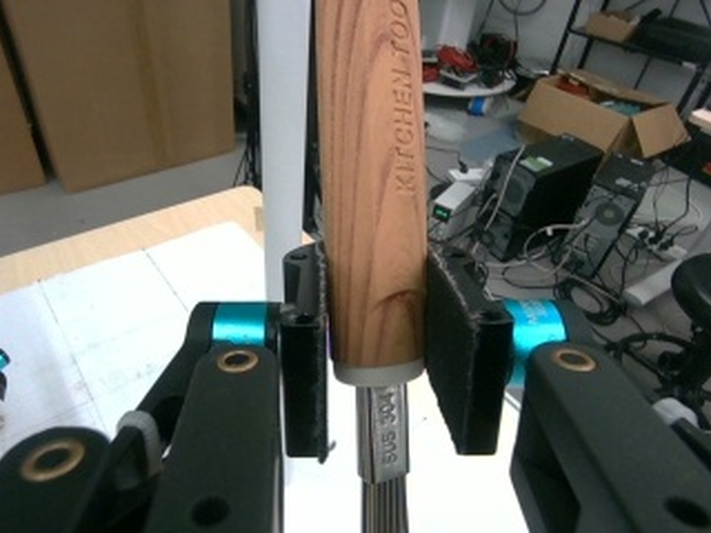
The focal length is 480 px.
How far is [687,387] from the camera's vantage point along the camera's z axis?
47.89 inches

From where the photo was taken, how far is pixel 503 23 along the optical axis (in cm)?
320.6

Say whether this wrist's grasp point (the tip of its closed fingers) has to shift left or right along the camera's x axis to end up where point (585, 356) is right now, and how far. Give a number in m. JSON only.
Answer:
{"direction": "right", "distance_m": 0.032}

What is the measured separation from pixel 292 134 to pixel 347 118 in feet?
0.368

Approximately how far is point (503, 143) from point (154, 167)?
5.721ft

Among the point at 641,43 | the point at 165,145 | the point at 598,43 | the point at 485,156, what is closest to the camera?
the point at 165,145

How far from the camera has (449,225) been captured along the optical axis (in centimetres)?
176.3

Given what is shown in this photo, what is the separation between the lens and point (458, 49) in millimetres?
2893

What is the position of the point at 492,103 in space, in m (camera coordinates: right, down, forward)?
(0.834, -1.003, 3.019)

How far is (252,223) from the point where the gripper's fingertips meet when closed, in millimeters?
627

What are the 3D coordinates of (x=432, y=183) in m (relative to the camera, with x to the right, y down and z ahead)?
(0.338, -0.371, 2.181)

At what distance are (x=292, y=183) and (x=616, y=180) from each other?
1661 millimetres

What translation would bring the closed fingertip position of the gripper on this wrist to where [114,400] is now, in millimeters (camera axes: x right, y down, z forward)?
(-233, 123, 335)

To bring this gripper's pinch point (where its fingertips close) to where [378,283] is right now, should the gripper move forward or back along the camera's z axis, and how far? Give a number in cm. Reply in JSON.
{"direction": "back", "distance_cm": 1.8}

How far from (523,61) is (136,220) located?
3.067m

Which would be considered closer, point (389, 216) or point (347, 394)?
point (389, 216)

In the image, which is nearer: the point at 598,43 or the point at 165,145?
the point at 165,145

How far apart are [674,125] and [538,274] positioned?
1.286 m

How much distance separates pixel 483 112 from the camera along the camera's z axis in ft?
9.376

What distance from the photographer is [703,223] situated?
2.191 m

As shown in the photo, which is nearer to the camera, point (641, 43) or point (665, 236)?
point (665, 236)

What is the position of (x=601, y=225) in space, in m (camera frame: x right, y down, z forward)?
(0.796, -0.134, 1.621)

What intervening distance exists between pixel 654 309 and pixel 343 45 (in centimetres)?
185.0

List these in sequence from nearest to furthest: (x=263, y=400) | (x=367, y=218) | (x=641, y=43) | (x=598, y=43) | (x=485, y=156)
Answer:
1. (x=263, y=400)
2. (x=367, y=218)
3. (x=485, y=156)
4. (x=641, y=43)
5. (x=598, y=43)

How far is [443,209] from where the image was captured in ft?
5.733

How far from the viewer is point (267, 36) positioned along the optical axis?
17.6cm

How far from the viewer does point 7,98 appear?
1.543 metres
